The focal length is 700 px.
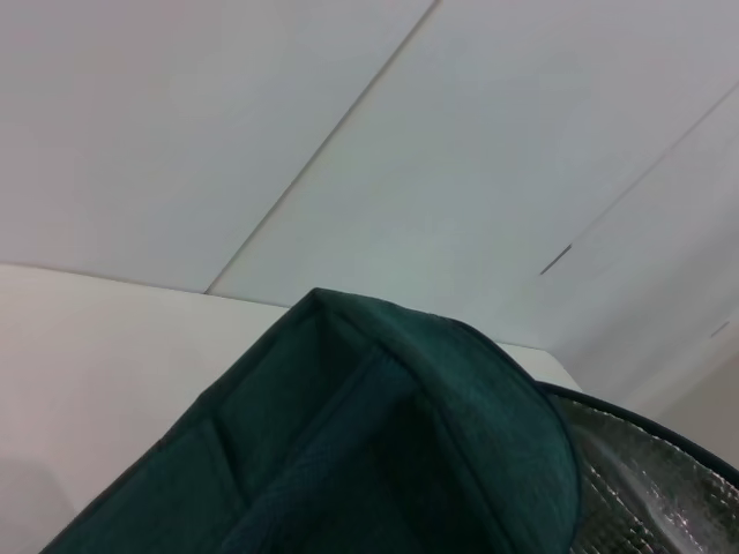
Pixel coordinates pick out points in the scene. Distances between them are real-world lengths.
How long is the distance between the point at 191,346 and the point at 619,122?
1.303 ft

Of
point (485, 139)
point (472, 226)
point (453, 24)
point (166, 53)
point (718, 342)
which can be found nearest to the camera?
point (166, 53)

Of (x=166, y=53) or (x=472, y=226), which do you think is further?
(x=472, y=226)

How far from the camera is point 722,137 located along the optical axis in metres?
0.714

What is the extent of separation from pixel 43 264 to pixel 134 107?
11.2 centimetres

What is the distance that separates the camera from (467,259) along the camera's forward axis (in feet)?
2.106

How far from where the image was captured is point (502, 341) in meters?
0.836

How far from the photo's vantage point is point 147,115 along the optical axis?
0.360 meters

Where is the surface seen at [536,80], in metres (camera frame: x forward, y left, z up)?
(0.495, -0.122, 0.140)

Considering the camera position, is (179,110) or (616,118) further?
(616,118)

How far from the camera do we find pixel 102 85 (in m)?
0.335

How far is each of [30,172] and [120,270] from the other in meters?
0.096

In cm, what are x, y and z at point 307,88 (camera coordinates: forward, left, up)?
(39.8, 3.1, 10.8)

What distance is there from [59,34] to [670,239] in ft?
2.460

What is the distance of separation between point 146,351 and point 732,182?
707 mm

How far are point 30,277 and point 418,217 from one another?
0.925 feet

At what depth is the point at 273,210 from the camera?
18.10 inches

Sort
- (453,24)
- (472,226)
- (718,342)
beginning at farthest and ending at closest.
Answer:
(718,342) > (472,226) > (453,24)

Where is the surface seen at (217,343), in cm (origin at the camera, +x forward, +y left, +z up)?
(46.0, 9.4, -4.1)

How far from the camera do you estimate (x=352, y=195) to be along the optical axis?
490 mm

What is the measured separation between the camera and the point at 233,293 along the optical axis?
507mm

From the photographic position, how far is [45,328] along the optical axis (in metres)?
0.369

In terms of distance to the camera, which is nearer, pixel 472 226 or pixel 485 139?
pixel 485 139
